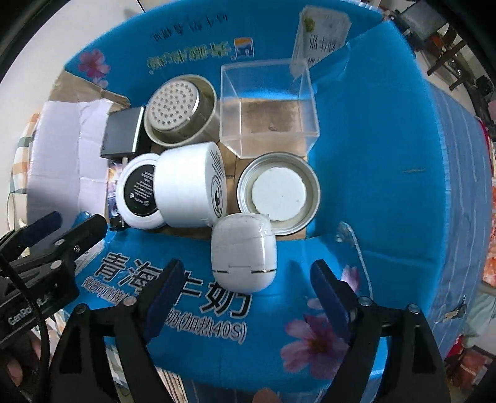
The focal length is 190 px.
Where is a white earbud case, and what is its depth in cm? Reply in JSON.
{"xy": [243, 252], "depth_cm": 12.0}
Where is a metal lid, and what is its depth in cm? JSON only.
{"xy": [278, 192], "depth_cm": 14.6}
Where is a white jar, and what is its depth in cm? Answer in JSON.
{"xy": [189, 184], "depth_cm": 11.7}
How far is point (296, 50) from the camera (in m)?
0.113
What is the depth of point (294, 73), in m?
0.138
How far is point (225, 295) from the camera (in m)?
0.131
